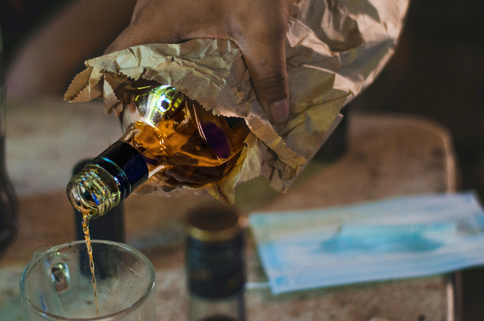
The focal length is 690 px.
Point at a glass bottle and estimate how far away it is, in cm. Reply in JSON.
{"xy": [158, 148], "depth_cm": 45.8}
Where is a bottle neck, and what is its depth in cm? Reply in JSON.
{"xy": [107, 180], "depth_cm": 41.1}
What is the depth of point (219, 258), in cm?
56.3
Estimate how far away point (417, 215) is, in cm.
67.5
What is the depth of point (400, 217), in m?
0.671
